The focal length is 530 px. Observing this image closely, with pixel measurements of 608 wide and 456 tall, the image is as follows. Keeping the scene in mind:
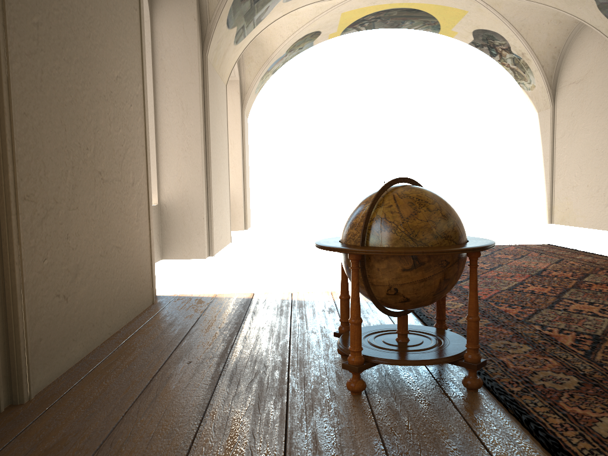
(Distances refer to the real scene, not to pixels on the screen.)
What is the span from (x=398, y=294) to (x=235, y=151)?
15.6m

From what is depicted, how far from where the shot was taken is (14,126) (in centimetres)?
337

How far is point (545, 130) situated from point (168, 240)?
15.1m

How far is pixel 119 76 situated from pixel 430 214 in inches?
146

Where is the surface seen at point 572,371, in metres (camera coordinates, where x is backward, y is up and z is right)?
(-3.78, -0.96, 1.92)

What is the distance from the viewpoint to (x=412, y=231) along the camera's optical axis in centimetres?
341

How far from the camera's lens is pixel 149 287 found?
6402mm

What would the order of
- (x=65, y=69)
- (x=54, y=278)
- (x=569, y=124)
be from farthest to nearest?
(x=569, y=124), (x=65, y=69), (x=54, y=278)

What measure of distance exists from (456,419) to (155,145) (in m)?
8.92

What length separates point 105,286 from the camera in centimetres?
495

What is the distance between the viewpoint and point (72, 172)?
4262 mm

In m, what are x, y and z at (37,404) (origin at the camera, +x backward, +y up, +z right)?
(-3.43, -1.08, -1.74)

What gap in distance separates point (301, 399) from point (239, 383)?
54cm

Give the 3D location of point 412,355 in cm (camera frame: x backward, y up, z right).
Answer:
(-354, -79, 73)

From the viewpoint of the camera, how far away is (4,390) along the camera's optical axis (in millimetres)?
3385

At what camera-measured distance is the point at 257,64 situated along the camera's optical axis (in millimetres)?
18079

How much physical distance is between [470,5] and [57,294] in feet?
55.3

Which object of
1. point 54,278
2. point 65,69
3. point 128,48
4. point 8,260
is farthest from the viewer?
point 128,48

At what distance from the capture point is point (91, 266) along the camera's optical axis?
15.1 ft

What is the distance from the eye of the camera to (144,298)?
20.3ft

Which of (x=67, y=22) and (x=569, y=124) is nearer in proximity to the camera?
(x=67, y=22)

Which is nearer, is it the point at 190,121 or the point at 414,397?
the point at 414,397

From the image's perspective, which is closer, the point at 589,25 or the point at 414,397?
the point at 414,397
